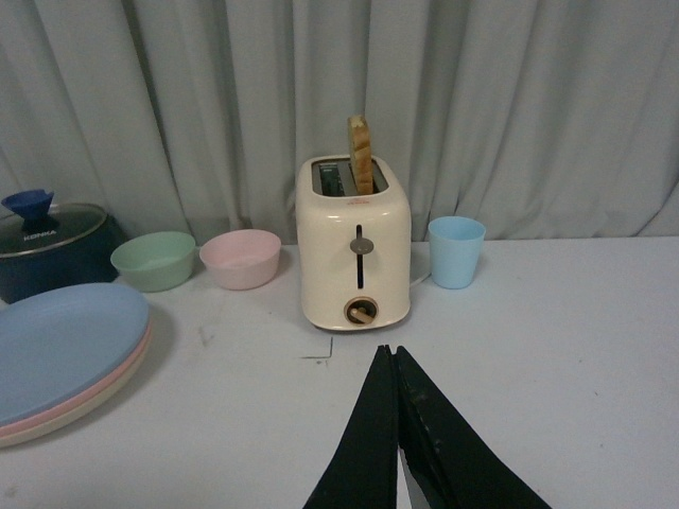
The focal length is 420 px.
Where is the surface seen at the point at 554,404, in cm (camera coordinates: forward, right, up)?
(41.9, 21.4, -14.5)

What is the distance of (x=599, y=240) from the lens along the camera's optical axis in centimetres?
70.5

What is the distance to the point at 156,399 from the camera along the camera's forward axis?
436 millimetres

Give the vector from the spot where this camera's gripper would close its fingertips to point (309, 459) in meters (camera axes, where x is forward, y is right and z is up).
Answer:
(0.269, -0.035, -0.153)

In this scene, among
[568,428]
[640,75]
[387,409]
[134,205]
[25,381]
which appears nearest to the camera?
[387,409]

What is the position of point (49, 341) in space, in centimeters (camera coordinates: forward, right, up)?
(50.3, -35.0, -9.9)

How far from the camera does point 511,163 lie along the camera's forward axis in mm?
627

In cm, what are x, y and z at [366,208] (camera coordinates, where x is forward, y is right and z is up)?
(44.8, 2.8, 5.4)

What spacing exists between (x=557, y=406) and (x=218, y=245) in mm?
498

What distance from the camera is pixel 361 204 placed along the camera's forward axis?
1.494 feet

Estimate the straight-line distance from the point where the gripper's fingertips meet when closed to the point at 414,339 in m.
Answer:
0.417

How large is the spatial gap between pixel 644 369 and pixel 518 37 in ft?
1.368

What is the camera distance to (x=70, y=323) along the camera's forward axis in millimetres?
530

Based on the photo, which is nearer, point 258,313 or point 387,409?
point 387,409

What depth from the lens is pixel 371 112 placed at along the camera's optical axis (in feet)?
1.901

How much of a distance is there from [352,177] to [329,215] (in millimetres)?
117

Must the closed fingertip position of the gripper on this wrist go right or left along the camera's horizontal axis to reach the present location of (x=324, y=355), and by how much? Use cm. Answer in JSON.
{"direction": "left", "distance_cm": 2.6}

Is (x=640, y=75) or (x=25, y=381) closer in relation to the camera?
(x=25, y=381)

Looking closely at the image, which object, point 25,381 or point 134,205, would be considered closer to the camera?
point 25,381

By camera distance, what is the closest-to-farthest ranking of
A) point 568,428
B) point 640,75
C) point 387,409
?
point 387,409 < point 568,428 < point 640,75

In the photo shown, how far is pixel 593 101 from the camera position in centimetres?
57.6

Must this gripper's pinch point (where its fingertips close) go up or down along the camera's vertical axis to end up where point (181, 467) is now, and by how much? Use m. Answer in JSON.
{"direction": "down", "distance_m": 0.160}

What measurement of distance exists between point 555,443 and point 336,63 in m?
0.504

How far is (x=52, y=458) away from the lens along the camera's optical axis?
1.248 ft

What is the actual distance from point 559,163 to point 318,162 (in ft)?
1.173

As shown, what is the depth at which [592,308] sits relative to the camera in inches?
21.67

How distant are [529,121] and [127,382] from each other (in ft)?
2.009
